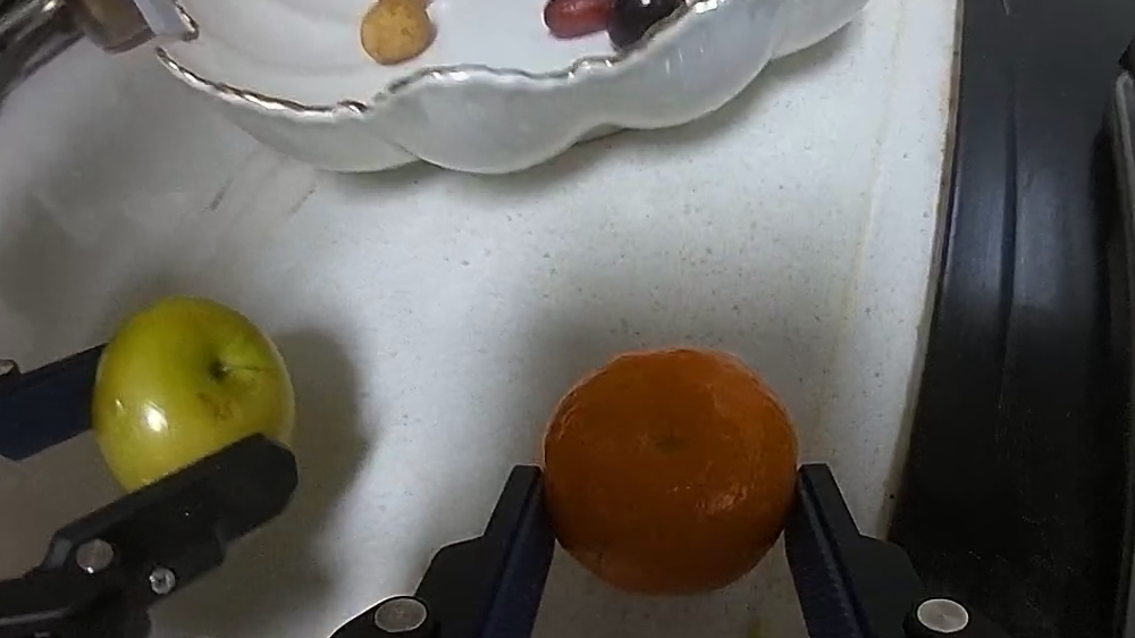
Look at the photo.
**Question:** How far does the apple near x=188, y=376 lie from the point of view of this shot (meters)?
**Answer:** Around 0.112 m

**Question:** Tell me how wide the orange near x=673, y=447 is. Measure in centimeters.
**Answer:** Around 4.1 cm

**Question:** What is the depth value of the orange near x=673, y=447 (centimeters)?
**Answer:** Around 10.6 cm

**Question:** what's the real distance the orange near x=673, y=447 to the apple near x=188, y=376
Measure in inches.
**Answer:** Around 3.7 in

